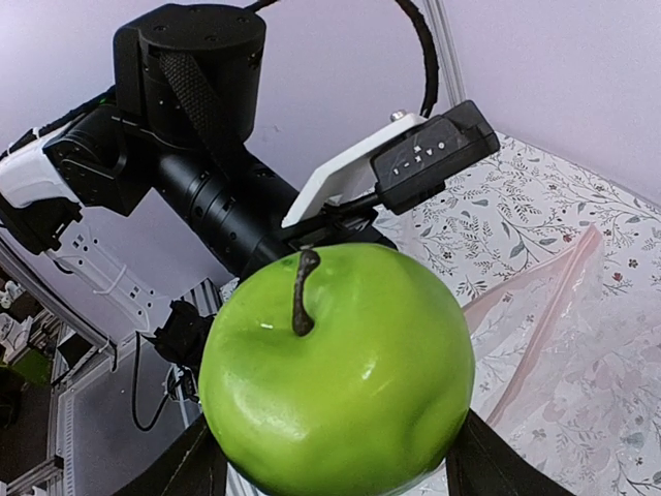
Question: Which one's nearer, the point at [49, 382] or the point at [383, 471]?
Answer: the point at [383, 471]

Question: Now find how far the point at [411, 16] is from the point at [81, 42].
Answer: roughly 0.554 metres

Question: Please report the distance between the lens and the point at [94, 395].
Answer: roughly 0.618 metres

